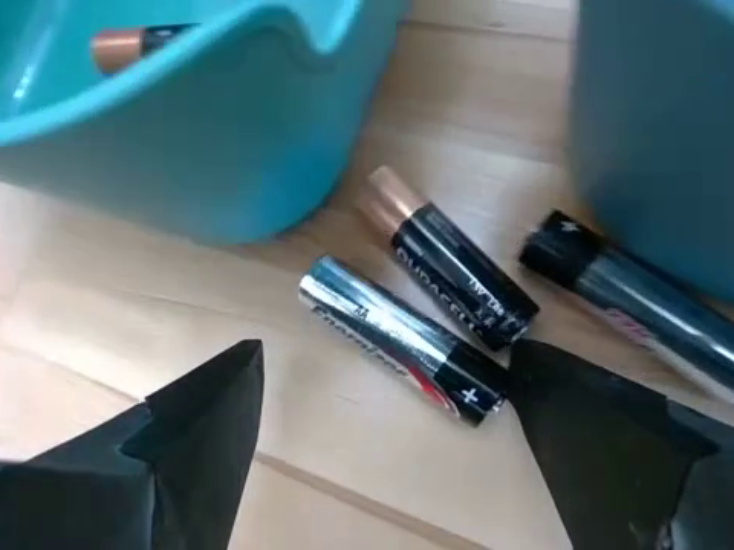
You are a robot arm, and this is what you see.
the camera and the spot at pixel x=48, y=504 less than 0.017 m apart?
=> Nope.
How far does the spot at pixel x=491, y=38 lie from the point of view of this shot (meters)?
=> Around 0.113 m.
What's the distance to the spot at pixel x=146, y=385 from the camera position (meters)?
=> Around 0.110 m.
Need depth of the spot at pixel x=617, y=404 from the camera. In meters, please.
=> Around 0.077 m.
